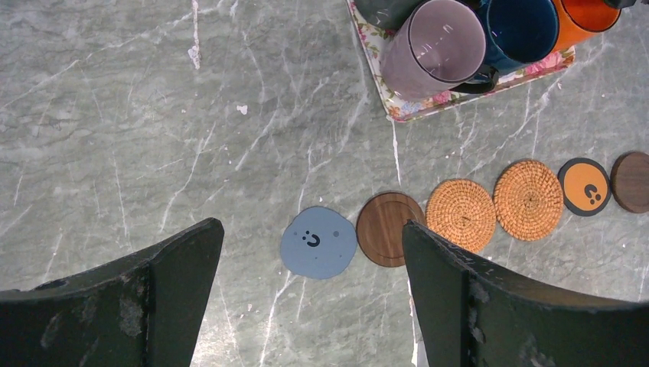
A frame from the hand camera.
Of the two objects the mauve-grey mug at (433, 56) and the ringed dark wooden coaster at (390, 208), the farther one from the fingertips is the mauve-grey mug.
the on-screen vertical direction for getting the smooth light-blue coaster at (318, 244) to the mauve-grey mug is up
For the mauve-grey mug to get to the smooth light-blue coaster at (318, 244), it must be dragged across the image to the left.
